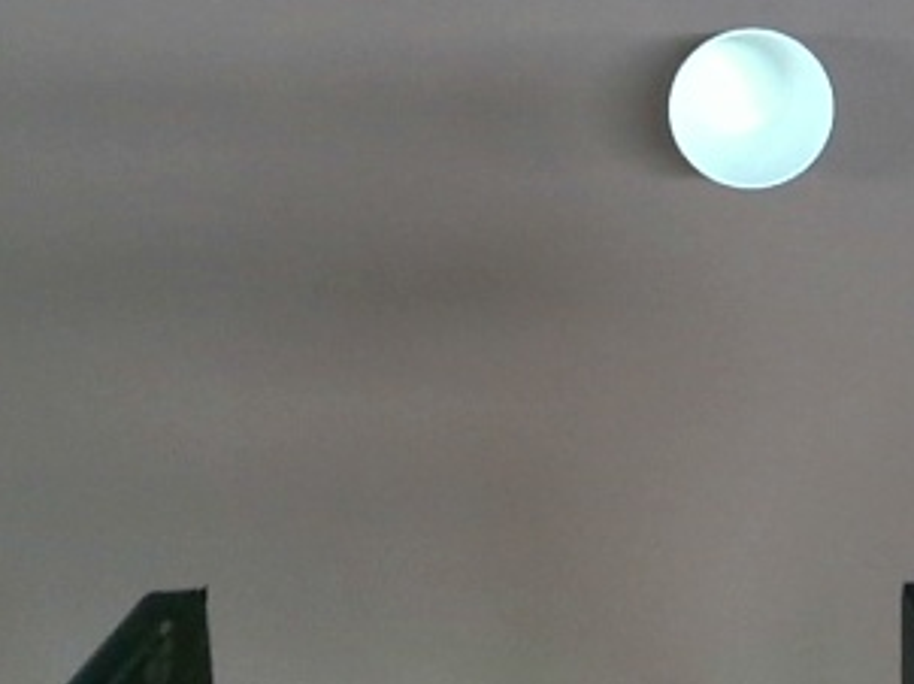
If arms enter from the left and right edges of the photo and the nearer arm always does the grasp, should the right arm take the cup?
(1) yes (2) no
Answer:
1
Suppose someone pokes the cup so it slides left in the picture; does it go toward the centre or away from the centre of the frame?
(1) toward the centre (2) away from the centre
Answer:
1
